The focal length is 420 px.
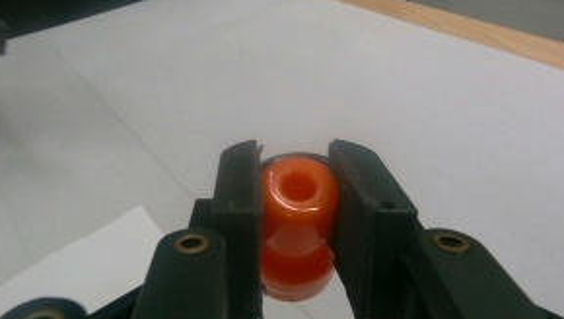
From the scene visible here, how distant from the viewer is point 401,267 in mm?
76

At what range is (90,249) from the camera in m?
0.222

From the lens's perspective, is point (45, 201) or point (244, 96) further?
point (244, 96)

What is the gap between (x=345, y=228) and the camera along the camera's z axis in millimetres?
87

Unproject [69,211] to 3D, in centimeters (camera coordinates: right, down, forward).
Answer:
(-12.7, 3.1, 24.5)

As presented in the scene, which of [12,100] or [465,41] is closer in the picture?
[12,100]

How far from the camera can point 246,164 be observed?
0.091m

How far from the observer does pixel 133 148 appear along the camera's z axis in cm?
29.0

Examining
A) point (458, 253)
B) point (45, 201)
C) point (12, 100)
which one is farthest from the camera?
point (12, 100)

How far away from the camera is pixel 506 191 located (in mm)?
244

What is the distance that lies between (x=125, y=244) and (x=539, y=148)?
10.03 inches

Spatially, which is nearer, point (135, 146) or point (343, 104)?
point (135, 146)

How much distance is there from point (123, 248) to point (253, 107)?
0.487 feet

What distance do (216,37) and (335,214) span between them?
37.0 centimetres

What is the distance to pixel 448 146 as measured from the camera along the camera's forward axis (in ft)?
0.912

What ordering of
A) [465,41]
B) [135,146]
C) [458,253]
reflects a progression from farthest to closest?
[465,41] > [135,146] > [458,253]

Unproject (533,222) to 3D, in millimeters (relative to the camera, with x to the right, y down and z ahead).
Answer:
(130, 33, 226)

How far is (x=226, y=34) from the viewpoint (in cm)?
43.6

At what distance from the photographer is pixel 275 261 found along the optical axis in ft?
0.311

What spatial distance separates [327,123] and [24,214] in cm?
20.4

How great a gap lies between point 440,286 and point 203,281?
0.111 feet

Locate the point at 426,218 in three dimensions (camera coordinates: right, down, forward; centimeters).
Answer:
(7.7, 3.2, 23.1)

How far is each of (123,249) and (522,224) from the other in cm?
20.9
